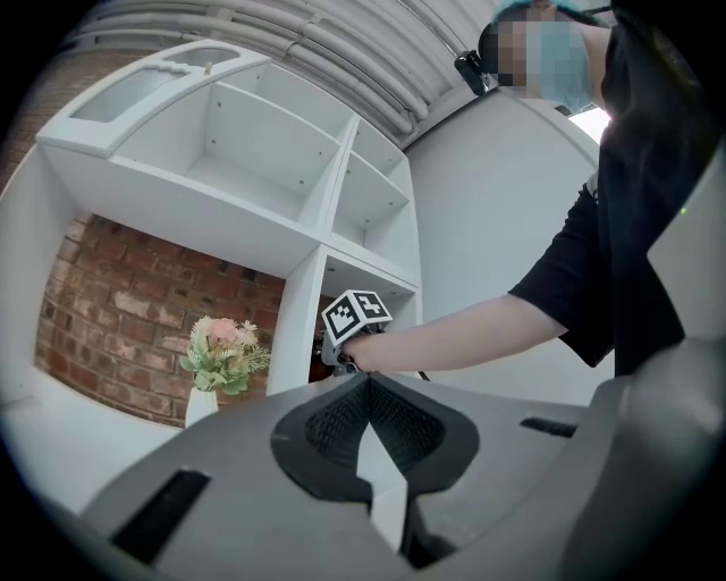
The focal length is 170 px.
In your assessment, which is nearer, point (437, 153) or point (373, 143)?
point (373, 143)

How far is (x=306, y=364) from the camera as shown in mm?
222

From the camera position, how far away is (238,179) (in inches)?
16.31

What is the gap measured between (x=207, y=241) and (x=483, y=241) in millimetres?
932

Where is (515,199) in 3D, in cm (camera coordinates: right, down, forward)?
(65.4, -39.0, 55.1)

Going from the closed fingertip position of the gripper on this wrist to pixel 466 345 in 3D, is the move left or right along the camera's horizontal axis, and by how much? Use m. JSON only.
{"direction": "right", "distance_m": 0.122}

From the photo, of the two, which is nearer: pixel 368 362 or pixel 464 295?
pixel 368 362

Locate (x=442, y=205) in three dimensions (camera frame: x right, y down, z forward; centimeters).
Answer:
(44.3, -47.0, 86.8)

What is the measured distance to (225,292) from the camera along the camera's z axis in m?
0.407

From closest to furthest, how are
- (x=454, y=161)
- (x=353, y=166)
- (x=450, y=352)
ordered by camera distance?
(x=450, y=352), (x=353, y=166), (x=454, y=161)

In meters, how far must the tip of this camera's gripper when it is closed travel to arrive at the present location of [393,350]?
0.131

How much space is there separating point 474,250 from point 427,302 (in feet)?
1.061

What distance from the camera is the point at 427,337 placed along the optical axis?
218 millimetres

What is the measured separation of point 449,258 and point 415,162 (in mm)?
970

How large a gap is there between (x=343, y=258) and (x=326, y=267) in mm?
46

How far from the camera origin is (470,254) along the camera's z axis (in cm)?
68.2

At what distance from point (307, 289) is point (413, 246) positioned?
0.344 meters

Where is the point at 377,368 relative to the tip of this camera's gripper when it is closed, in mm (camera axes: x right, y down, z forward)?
(11, 66, 134)

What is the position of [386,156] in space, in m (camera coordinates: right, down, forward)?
(0.098, -0.605, 0.663)

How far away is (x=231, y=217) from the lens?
0.728 feet

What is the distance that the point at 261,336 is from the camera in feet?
1.467

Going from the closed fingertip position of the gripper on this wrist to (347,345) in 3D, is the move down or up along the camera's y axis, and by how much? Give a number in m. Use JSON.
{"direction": "down", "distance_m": 0.036}

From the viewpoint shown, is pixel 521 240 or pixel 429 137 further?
pixel 429 137

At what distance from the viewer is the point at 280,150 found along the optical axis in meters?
0.387

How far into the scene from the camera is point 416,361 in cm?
21.9

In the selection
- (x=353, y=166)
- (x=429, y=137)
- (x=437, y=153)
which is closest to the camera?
(x=353, y=166)

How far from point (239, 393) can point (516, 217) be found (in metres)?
1.146
